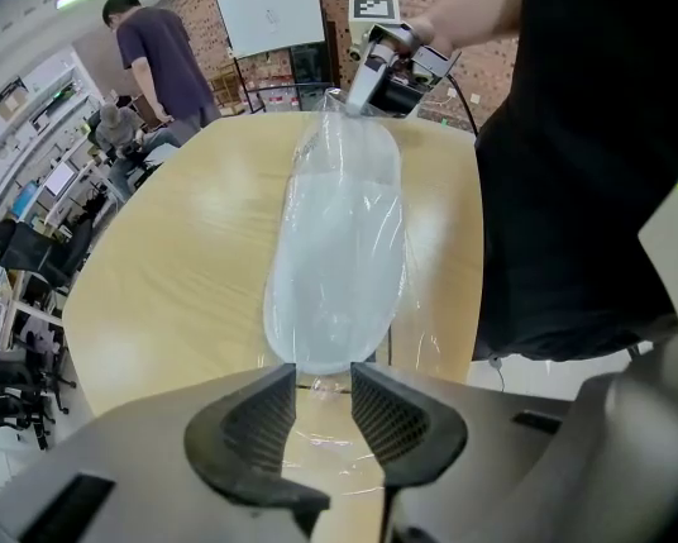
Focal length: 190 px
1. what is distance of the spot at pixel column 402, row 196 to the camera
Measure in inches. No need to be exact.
Approx. 8 inches
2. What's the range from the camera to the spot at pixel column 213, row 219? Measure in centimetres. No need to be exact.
Approx. 20 centimetres
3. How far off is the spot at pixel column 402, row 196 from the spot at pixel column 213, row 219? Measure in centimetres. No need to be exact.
Approx. 23 centimetres
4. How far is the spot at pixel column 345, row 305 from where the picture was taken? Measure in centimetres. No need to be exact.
Approx. 15 centimetres
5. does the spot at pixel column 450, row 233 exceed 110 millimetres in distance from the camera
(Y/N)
Y
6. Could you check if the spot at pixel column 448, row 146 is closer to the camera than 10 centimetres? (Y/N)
N
